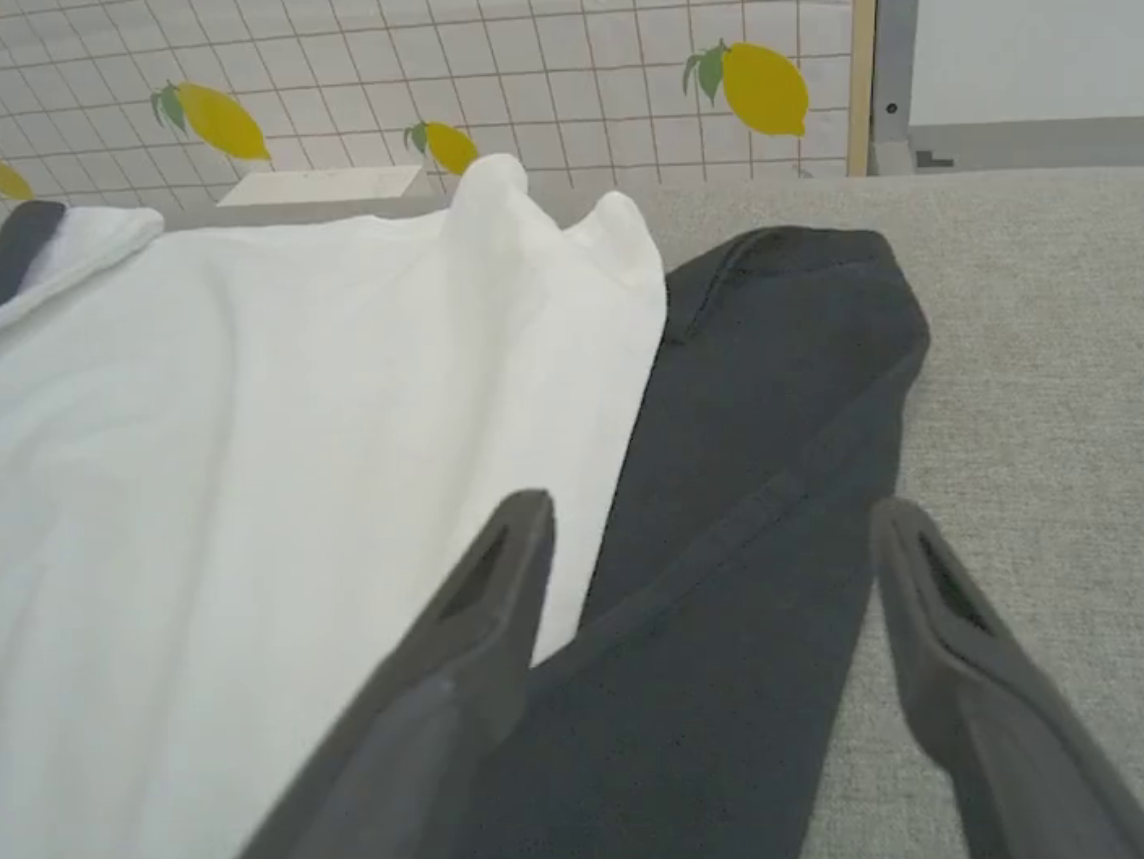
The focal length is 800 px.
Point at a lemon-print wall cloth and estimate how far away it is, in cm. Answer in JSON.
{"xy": [57, 30], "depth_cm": 82.1}
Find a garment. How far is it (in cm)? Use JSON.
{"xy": [649, 781], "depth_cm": 14.1}
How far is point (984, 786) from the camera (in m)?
0.074
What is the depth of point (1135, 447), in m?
0.197
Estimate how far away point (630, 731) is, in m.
0.148
